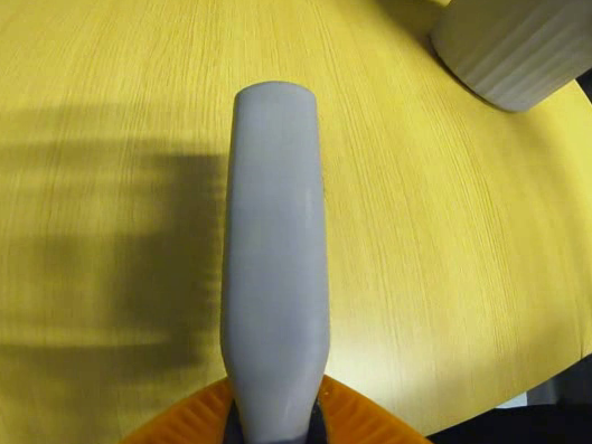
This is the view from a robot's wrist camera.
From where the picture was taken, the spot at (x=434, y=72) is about 30.2 centimetres away.
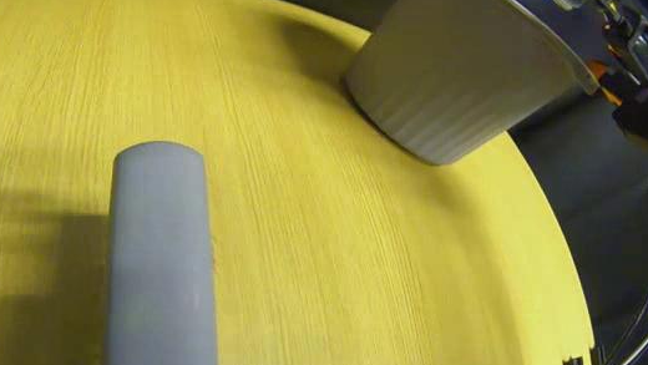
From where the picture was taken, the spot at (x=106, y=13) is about 29.2 centimetres away.
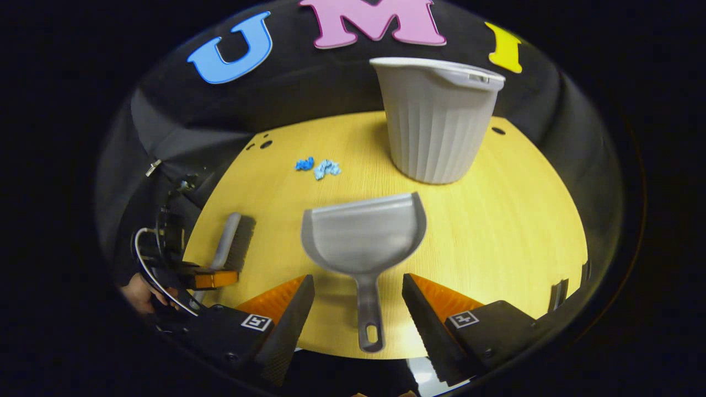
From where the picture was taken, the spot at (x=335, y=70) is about 36.5 centimetres away.
